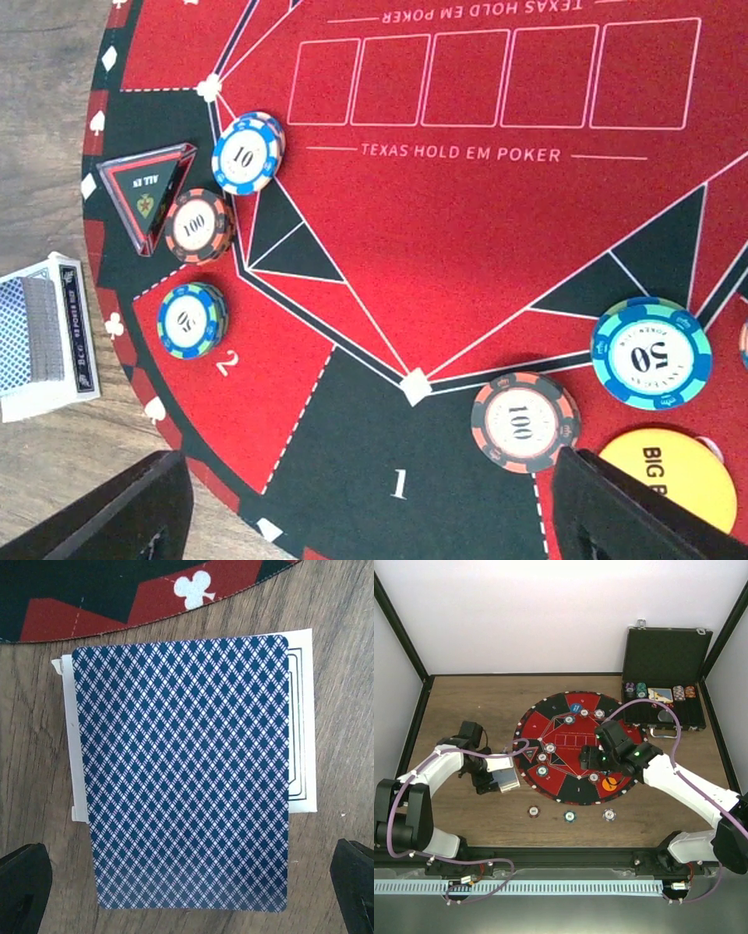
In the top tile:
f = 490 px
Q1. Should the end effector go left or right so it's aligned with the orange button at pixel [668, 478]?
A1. right

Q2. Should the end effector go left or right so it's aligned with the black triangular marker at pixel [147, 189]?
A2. left

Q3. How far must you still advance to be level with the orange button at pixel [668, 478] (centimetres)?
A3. 6.9

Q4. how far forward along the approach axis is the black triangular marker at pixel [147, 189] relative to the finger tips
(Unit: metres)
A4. 0.214

